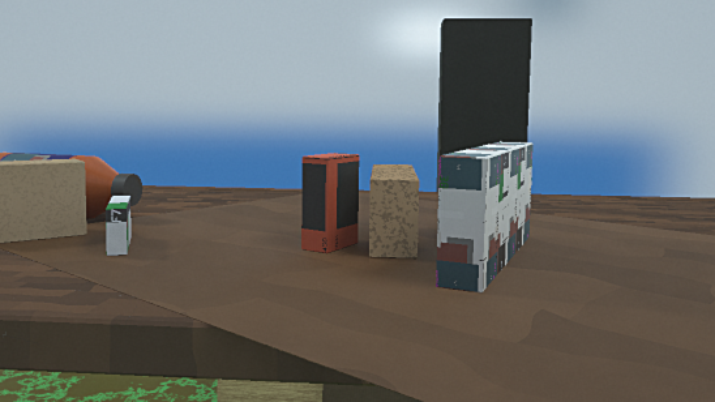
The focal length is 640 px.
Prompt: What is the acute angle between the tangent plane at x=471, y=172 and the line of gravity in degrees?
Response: 0

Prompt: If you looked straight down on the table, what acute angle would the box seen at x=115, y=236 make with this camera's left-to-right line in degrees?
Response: 73

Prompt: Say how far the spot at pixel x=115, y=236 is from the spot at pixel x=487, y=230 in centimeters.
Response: 26.4

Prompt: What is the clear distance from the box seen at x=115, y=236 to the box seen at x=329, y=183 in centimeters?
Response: 12.8

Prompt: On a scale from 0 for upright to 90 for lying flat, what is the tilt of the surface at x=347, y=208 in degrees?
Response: 0

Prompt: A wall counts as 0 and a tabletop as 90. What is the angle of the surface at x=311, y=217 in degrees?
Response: 0

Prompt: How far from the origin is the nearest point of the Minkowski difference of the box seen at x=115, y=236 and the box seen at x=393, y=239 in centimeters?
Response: 17.6

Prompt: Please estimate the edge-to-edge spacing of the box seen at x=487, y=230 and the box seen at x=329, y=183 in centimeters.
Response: 9.3

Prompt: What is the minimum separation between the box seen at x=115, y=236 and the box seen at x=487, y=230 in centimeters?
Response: 22.7

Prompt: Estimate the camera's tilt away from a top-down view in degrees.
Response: 82

